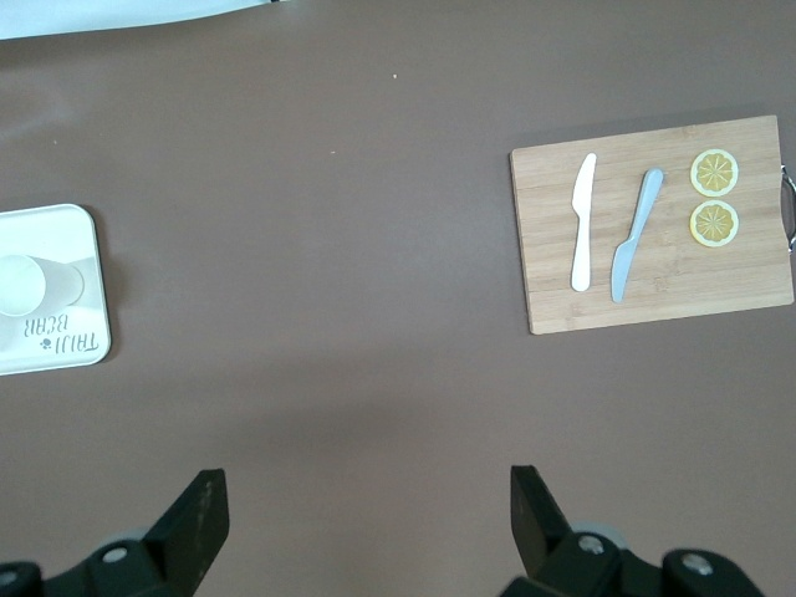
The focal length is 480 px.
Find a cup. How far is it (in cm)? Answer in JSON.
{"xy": [26, 284], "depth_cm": 59.7}
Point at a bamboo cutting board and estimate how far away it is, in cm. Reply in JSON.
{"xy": [653, 224], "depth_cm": 60.3}
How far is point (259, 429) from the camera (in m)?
0.65
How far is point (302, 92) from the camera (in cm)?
63.4
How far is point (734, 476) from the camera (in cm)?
62.5
